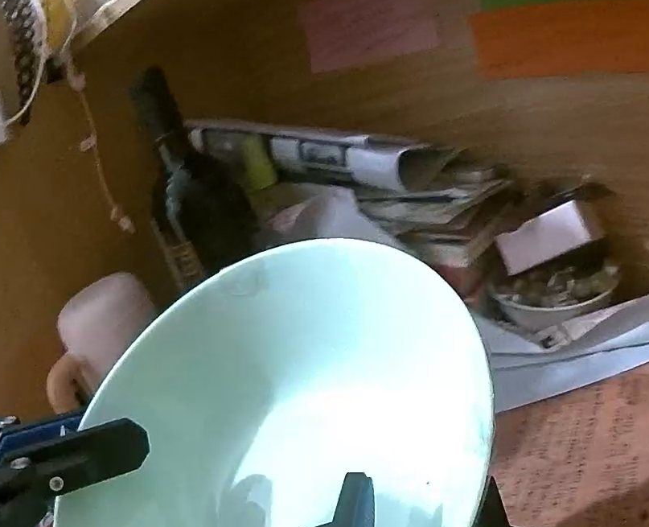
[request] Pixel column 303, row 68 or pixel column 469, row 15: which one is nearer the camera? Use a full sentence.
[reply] Out of pixel column 303, row 68 and pixel column 469, row 15, closest to the camera is pixel column 469, row 15.
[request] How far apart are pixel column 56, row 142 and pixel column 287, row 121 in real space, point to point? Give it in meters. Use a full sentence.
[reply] A string stretched from pixel column 56, row 142 to pixel column 287, row 121 would measure 0.256 m.
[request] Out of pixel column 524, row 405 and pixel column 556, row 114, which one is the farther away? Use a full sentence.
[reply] Of the two, pixel column 524, row 405 and pixel column 556, row 114, the farther is pixel column 556, row 114.
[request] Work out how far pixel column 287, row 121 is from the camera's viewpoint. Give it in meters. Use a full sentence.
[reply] Pixel column 287, row 121 appears at a camera distance of 0.548 m.
